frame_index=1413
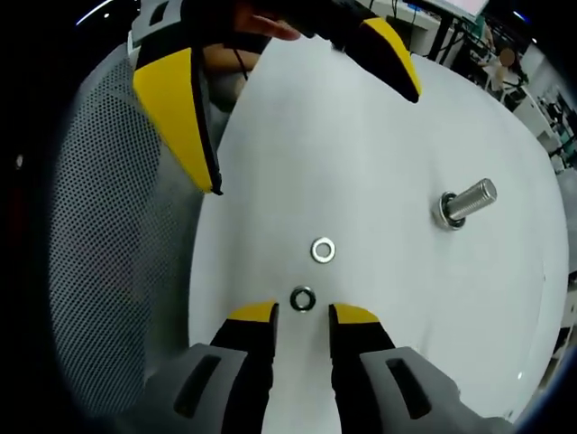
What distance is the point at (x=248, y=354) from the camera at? About 61 mm
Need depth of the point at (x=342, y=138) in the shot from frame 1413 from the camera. About 168 mm
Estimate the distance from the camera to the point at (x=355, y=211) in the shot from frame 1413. About 149 mm
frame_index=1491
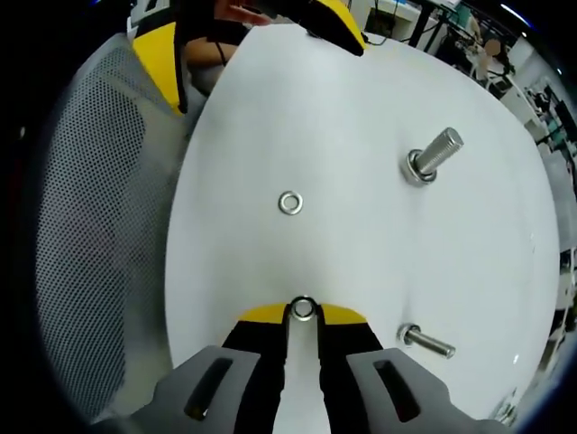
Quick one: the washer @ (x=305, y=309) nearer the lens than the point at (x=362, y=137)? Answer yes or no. Yes
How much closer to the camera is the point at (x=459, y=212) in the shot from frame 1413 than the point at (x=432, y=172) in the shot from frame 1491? 23 mm
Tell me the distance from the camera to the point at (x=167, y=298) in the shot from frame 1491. About 130 mm
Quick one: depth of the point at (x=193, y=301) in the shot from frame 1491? About 130 mm
